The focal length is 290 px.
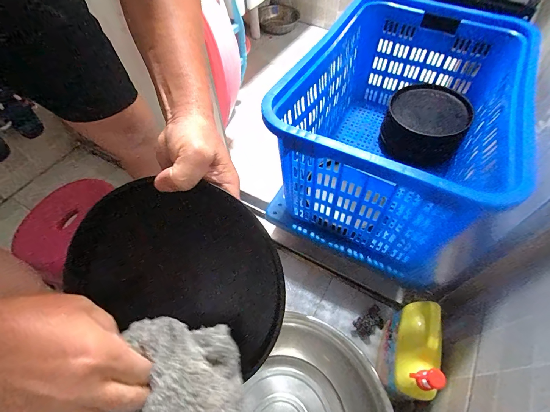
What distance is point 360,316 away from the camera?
79.1cm

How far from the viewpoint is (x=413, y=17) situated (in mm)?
791

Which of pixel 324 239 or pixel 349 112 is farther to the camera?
pixel 349 112

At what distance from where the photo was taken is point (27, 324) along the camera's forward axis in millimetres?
229

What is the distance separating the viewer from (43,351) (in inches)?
8.92

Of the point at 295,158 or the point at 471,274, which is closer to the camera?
the point at 295,158

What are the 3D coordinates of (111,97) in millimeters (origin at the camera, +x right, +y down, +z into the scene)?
(-279, -189, 527)

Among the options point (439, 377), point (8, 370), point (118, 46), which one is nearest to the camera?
point (8, 370)

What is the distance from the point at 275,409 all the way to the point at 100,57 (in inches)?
31.91

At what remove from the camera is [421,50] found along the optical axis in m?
0.822

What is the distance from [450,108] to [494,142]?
327 mm

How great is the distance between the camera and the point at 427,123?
2.913ft

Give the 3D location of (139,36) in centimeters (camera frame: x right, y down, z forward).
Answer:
(-15.1, -19.2, 34.0)

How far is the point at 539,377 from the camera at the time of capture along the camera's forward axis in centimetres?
33.9

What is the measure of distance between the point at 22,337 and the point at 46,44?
1.508 feet

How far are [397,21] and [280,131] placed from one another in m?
0.615

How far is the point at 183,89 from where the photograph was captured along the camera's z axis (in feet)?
1.050

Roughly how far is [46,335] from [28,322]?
16 millimetres

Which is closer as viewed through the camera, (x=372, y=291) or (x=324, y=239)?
(x=324, y=239)

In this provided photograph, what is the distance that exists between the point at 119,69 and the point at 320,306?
2.385ft

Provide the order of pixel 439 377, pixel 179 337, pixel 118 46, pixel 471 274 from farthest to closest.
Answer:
pixel 471 274 > pixel 118 46 > pixel 439 377 > pixel 179 337

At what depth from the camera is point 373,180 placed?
51.8 centimetres

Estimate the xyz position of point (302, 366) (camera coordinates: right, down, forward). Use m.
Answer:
(0.074, 0.407, 0.746)
